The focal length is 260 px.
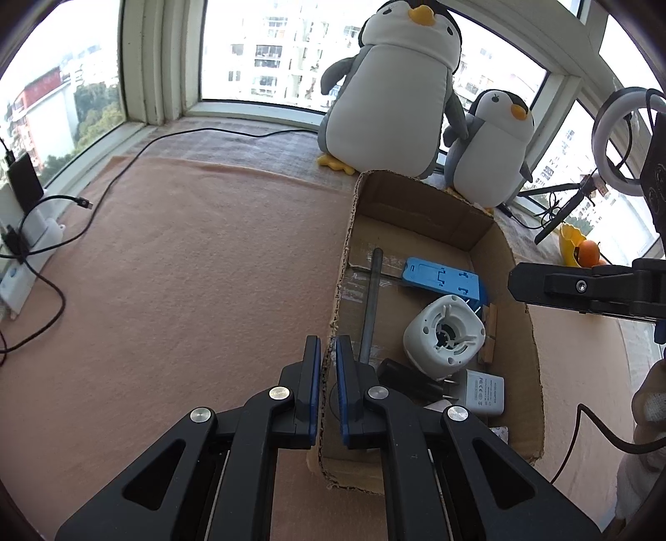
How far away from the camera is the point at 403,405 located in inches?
2.81

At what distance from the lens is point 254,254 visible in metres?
0.226

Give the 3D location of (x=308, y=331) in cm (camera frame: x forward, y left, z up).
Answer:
(19.5, 1.6, -4.2)

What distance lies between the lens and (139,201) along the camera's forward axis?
9.26 inches

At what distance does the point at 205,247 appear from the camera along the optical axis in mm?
219

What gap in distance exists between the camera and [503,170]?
12.10 inches

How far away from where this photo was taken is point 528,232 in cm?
39.4

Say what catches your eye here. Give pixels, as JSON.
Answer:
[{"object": "tripod", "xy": [567, 210]}, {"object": "orange", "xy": [589, 252]}]

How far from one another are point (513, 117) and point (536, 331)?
0.985ft

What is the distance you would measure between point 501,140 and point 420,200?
19.9 centimetres

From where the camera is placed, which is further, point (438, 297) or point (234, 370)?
point (438, 297)

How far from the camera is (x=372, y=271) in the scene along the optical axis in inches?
9.13

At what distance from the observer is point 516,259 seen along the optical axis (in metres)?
0.320

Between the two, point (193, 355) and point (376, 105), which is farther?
point (376, 105)

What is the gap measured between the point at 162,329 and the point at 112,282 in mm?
79

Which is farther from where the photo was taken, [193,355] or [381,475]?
[193,355]

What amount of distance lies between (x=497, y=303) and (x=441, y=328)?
0.097 metres

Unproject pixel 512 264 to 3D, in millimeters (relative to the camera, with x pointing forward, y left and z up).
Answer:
(207, -182, 12)
